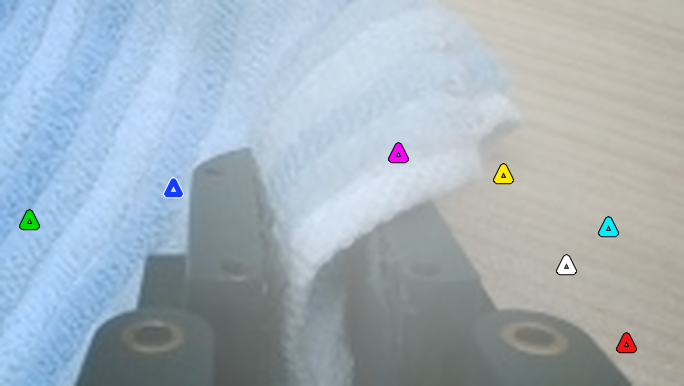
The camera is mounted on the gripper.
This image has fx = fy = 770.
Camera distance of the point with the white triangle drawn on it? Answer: 11.5 cm
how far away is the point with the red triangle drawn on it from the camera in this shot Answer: 11.1 cm
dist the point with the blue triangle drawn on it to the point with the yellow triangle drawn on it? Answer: 5.1 cm
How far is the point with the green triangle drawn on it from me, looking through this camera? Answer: 10.3 cm
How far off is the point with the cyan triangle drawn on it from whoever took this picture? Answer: 11.8 cm
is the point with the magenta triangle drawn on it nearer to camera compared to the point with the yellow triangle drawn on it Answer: Yes
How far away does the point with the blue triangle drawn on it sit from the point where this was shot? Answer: 10.4 cm
